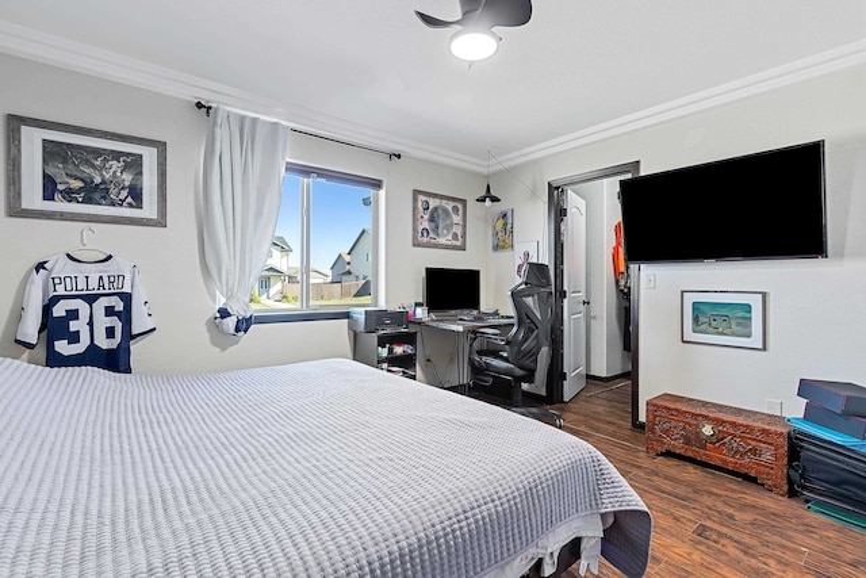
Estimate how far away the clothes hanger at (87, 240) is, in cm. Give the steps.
Edges: (84, 226), (104, 259)
Actual span ~ 24.0 cm
Span in the image = sqrt((104 - 84)**2 + (259 - 226)**2) = 39 px
Focal length ~ 400 px
Distance = focal length * actual span / span in the image = 400 * 24.0 / 39 = 246.2 cm
